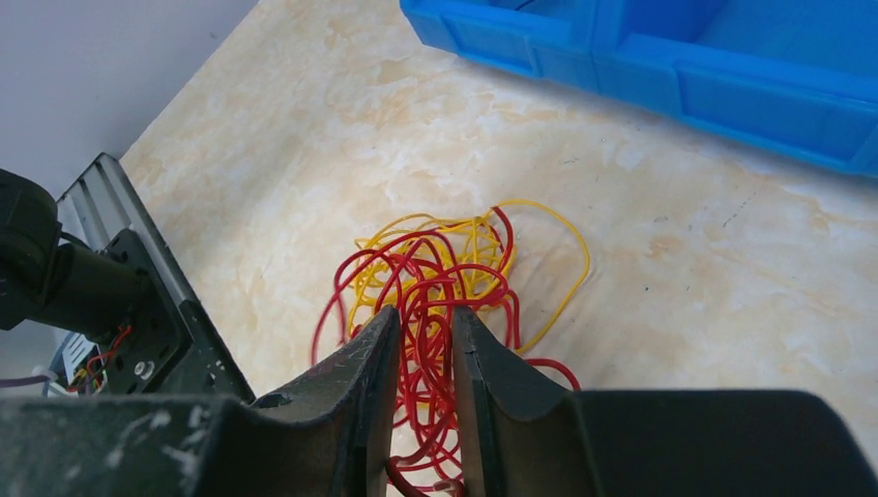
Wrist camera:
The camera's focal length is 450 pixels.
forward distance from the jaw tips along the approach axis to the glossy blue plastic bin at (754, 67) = 0.08 m.
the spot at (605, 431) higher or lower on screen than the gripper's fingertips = Lower.
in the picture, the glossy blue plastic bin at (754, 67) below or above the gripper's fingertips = Above.
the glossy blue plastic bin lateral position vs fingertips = Right: 0.12 m.
